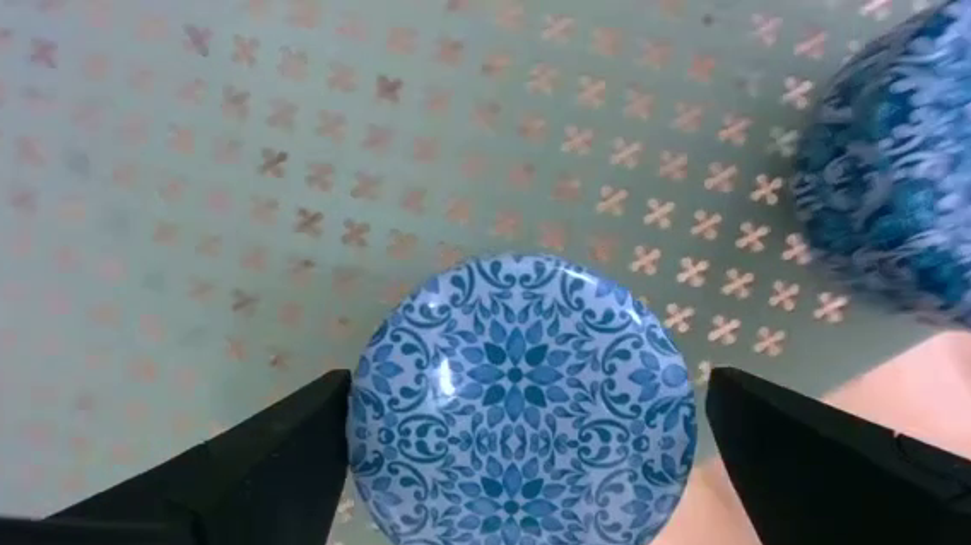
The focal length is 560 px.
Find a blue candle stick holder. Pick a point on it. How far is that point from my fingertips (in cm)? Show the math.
Where the fingertips would meet: pixel (548, 404), depth ≈ 10.9 cm
Blue candle stick holder: pixel (522, 426), depth ≈ 8.6 cm
Forward = object depth - fingertip depth = 8.6 - 10.9 = -2.3 cm
Right of the fingertips ≈ -0.6 cm
Down from the fingertips ≈ 0.0 cm
Total distance = √(forward² + right² + down²) = √((-2.3)² + (-0.6)² + 0.0²) = 2.4 cm
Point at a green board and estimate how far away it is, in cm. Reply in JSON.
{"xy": [156, 188], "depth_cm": 12.7}
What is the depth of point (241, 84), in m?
0.12
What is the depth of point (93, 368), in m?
0.13
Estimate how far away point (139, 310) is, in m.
0.13
